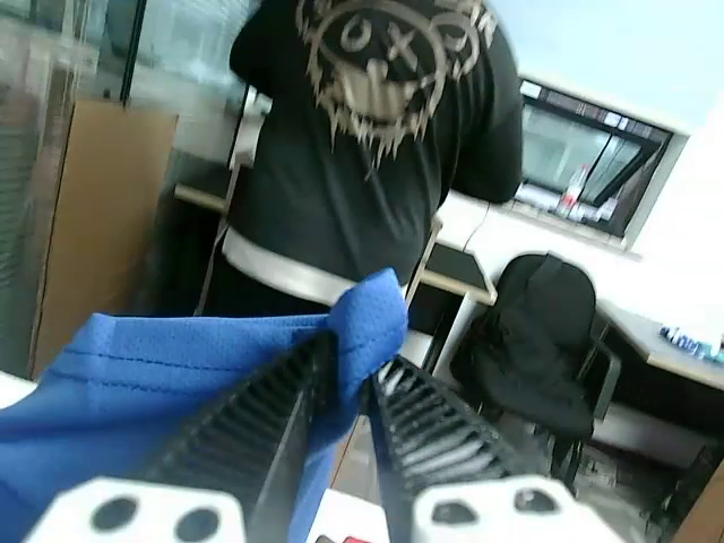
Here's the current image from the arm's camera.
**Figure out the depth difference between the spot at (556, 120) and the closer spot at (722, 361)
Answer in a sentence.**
Taking the spot at (722, 361) as the reference, the spot at (556, 120) is farther away by 0.32m.

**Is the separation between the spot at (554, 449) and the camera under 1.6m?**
No.

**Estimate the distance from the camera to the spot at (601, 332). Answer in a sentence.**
From the viewpoint of this photo, the spot at (601, 332) is 2.19m away.

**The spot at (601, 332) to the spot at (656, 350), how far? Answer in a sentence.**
The estimated distance from the spot at (656, 350) to the spot at (601, 332) is 0.30m.

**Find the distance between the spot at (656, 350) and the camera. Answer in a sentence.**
The depth of the spot at (656, 350) is 1.89m.

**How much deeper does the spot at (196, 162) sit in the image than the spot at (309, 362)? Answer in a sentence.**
Along the optical axis, the spot at (196, 162) is offset behind the spot at (309, 362) by 1.69m.

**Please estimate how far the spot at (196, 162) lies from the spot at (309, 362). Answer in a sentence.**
The vector from the spot at (196, 162) to the spot at (309, 362) has a length of 1.81m.

